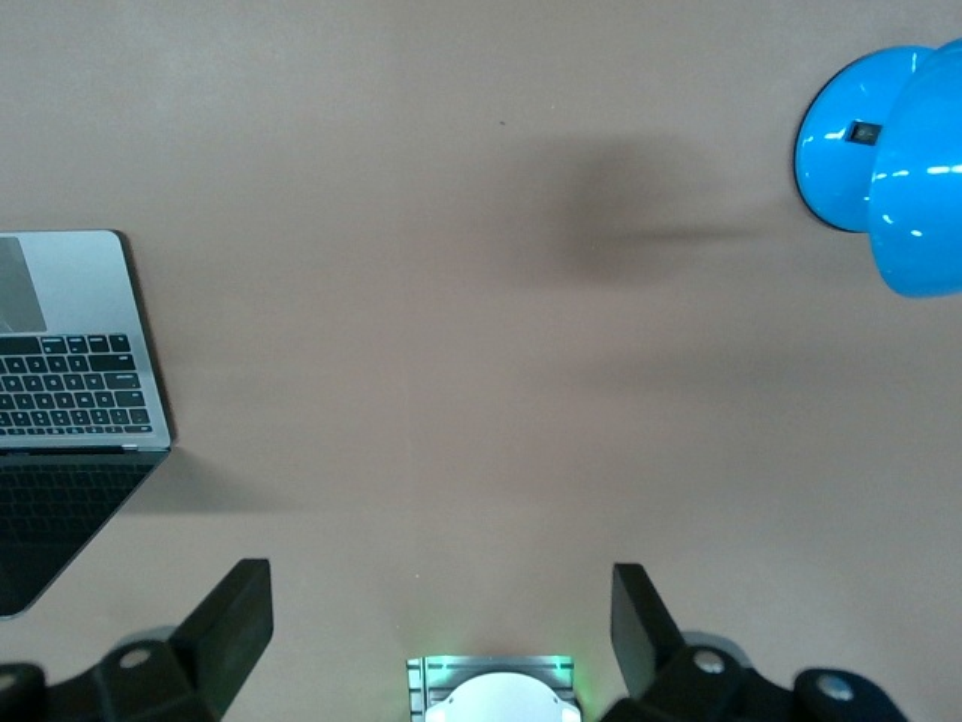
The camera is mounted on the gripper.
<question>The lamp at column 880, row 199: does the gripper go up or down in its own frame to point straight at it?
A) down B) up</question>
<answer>B</answer>
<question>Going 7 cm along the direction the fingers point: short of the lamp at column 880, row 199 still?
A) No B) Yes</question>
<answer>B</answer>
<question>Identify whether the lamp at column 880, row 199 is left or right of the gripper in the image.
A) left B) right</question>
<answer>B</answer>
